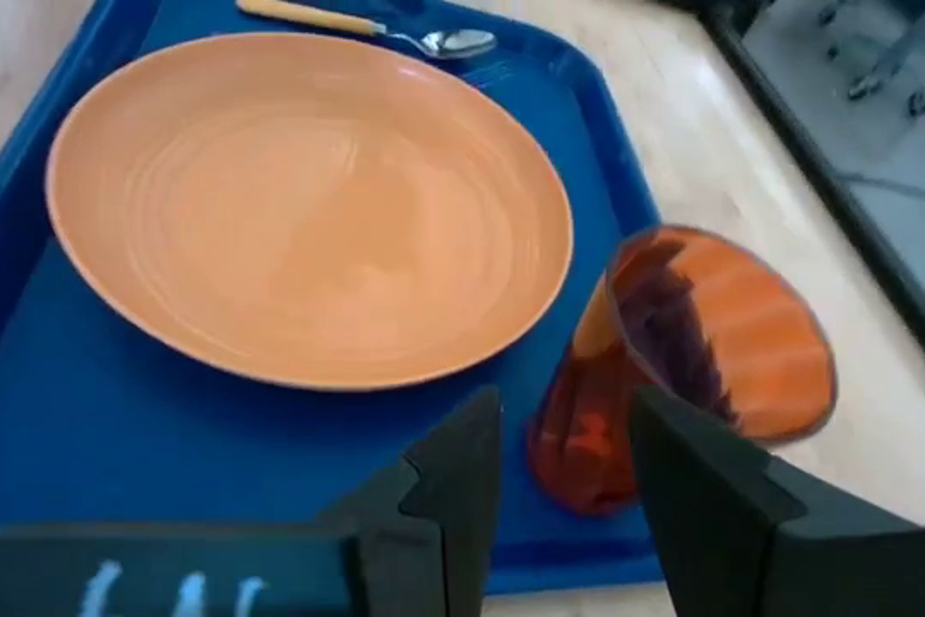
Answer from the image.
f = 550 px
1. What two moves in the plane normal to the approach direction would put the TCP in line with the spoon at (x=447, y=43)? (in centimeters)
Move 6.0 centimeters to the left and 10.1 centimeters up to align with the spoon at (x=447, y=43).
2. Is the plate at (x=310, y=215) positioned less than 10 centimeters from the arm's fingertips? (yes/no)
No.
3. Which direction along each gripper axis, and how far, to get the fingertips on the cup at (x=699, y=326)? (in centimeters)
The TCP reaches the cup at (x=699, y=326) after a tool-frame translation of 6.4 centimeters to the right, 2.6 centimeters down and 10.5 centimeters forward.
